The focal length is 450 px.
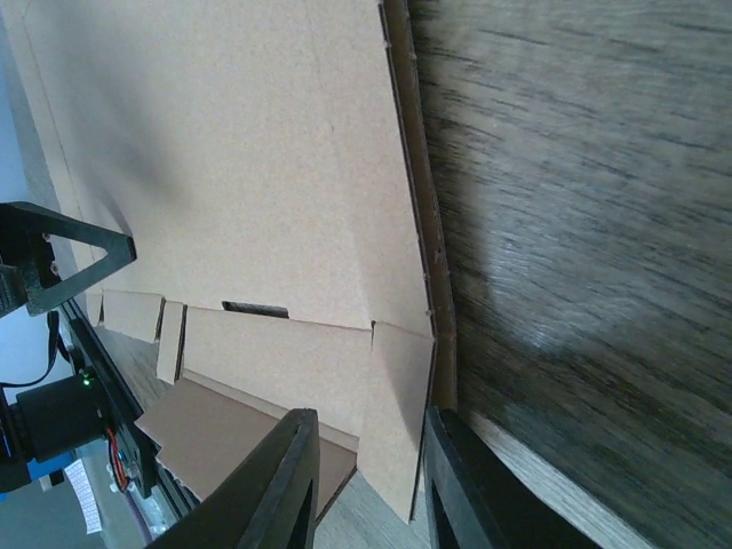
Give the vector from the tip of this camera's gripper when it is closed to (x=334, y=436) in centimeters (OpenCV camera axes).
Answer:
(-1.1, 1.8, 4.8)

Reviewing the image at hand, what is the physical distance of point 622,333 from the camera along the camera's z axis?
0.076m

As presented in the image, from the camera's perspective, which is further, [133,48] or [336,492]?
[133,48]

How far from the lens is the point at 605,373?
0.080 m

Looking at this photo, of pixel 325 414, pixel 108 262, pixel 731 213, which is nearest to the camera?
pixel 731 213

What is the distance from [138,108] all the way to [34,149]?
30.1 cm

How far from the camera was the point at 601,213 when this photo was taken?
0.245 feet

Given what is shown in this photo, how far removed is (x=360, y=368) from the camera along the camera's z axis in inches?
5.08

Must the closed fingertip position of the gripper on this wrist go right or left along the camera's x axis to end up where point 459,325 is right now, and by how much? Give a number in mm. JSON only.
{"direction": "right", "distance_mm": 20}

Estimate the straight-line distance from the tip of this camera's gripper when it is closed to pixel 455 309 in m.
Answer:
0.033

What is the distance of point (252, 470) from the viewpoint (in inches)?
2.62

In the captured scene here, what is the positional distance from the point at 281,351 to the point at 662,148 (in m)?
0.127

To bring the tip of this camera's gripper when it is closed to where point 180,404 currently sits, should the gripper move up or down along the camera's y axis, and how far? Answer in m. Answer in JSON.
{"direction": "down", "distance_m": 0.023}

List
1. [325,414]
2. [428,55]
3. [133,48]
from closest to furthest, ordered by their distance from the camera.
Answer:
[428,55]
[325,414]
[133,48]

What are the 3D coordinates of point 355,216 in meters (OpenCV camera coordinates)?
(-0.002, -0.015, 0.114)

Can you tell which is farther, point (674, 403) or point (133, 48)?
point (133, 48)

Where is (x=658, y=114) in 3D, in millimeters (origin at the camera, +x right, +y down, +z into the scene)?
(44, -24, 66)

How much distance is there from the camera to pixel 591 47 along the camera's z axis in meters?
0.070

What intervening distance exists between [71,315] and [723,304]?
21.20 inches

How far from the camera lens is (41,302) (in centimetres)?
25.9

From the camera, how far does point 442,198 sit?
98mm

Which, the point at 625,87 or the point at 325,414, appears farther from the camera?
the point at 325,414

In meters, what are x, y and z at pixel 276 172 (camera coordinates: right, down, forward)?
(-0.027, -0.032, 0.139)

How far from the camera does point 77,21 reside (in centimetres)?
24.6

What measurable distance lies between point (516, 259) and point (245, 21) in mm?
108

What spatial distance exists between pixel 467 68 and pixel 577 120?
0.080ft

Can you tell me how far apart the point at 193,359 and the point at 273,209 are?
0.112 m
